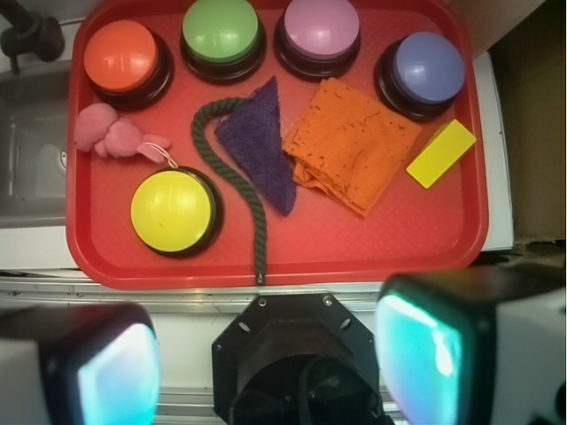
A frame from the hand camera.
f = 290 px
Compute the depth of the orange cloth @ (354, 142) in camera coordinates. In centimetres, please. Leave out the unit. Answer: 27.1
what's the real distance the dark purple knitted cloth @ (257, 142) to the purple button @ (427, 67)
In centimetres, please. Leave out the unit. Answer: 17.2
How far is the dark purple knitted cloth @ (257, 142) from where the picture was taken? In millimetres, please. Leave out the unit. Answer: 274
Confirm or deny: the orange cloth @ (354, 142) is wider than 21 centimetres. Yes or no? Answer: No.
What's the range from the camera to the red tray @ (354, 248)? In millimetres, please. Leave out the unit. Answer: 285
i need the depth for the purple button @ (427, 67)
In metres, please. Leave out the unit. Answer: 0.258
